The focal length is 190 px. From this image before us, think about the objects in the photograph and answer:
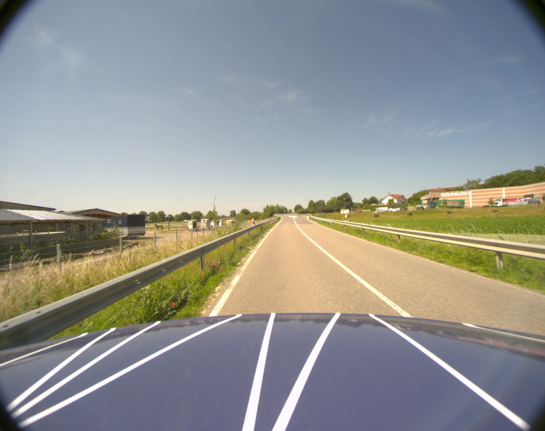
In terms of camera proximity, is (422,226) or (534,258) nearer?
(534,258)

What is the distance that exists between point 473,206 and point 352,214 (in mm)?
35589

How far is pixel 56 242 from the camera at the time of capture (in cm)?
1473

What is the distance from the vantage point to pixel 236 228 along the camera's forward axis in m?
18.8

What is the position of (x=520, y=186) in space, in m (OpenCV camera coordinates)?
(82.85, -10.53, 64.16)

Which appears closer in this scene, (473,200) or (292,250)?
(292,250)

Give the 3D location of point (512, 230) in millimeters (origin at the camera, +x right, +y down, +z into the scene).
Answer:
(27705, 1462, 22231)

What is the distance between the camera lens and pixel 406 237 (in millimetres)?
8116

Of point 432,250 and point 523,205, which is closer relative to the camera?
point 432,250

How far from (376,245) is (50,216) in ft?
78.1

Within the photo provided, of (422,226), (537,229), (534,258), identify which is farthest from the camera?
(422,226)

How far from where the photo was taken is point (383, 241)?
982 cm

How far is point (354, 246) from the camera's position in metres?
9.47

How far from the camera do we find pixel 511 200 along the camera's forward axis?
62211mm

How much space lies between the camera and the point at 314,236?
1400 cm

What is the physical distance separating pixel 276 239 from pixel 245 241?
289 cm

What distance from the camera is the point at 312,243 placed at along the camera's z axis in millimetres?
10739

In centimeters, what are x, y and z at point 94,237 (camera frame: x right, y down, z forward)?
(-1768, 191, 1890)

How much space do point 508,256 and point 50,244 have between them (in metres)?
24.4

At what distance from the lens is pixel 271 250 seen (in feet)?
29.5

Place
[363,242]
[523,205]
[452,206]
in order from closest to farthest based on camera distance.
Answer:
[363,242] → [523,205] → [452,206]

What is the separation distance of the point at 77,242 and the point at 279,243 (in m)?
15.7

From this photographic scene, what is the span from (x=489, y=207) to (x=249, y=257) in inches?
3301
